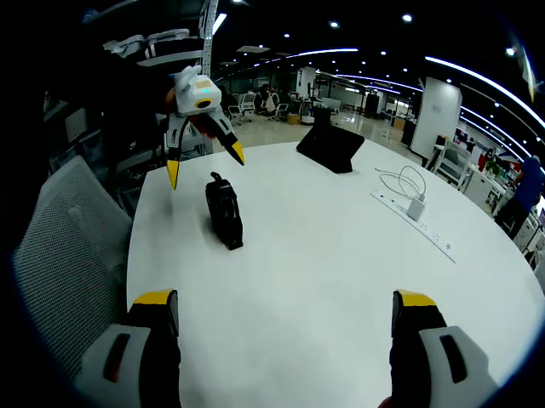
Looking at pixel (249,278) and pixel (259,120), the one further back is pixel (259,120).
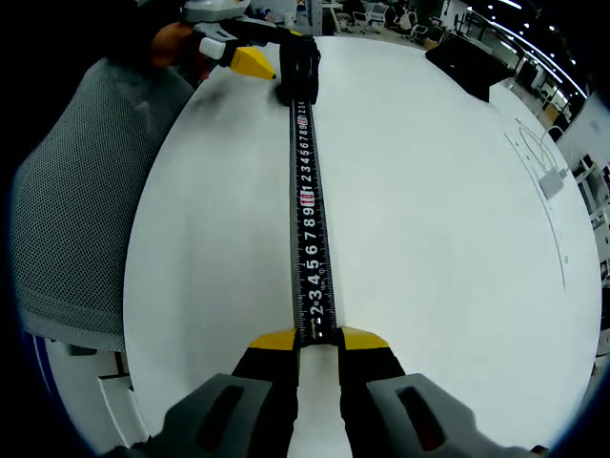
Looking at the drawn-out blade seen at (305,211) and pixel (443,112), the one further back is pixel (443,112).
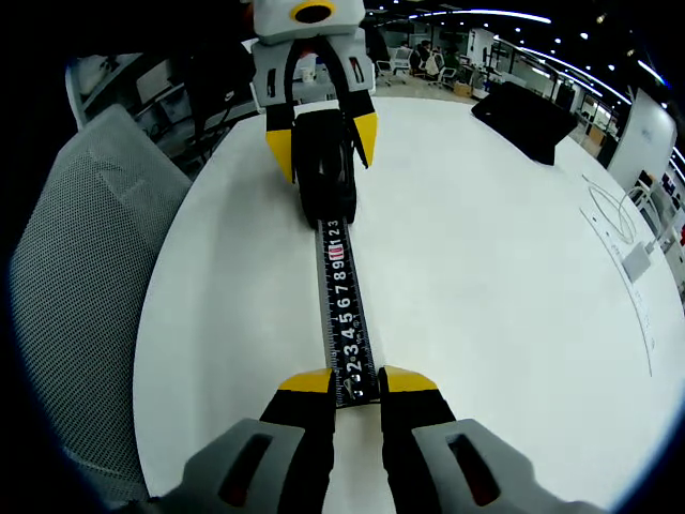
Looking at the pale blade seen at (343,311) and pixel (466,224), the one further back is pixel (466,224).
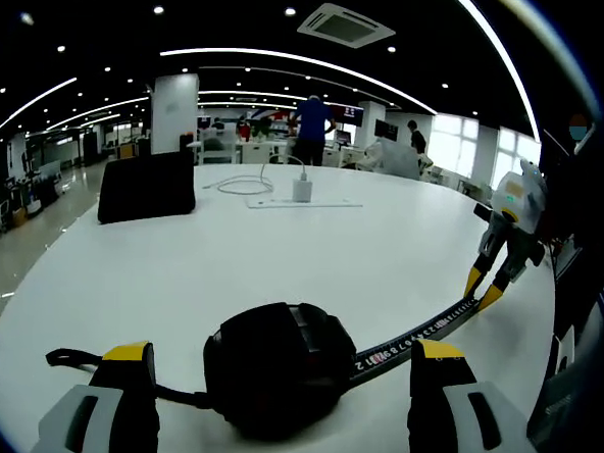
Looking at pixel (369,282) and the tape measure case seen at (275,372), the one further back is pixel (369,282).
